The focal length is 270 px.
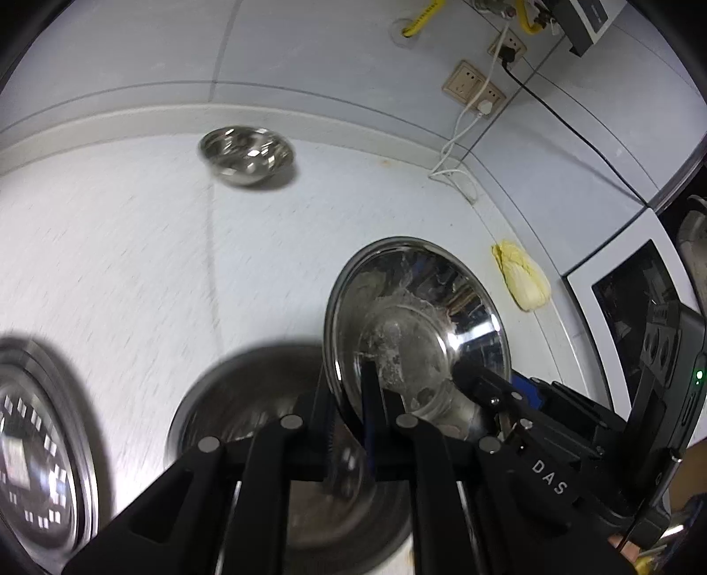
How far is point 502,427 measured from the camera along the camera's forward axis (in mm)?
96

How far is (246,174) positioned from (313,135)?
0.674 feet

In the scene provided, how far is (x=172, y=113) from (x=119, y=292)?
29.9cm

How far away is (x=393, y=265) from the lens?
0.141 meters

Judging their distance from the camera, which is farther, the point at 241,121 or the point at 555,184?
the point at 555,184

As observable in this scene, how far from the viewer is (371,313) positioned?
5.55 inches

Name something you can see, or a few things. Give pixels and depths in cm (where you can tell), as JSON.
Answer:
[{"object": "steel dish", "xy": [40, 451]}, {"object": "small steel bowl", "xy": [245, 155], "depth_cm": 32.2}, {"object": "white counter", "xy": [111, 266]}]

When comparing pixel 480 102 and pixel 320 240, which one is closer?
pixel 320 240

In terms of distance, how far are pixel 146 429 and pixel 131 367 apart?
5.2 centimetres

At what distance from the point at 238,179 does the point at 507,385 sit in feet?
1.095

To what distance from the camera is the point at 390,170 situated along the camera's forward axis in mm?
487

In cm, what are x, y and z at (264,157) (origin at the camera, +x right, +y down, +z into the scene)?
(-11.8, -19.3, 32.5)

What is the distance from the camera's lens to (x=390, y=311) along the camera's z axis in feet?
0.483

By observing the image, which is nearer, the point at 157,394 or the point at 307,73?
the point at 157,394

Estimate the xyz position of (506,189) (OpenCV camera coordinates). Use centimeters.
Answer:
(35.5, -24.6, 50.5)

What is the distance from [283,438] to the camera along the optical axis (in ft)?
0.225

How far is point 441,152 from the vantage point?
0.544m

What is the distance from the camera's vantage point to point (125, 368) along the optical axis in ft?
0.529
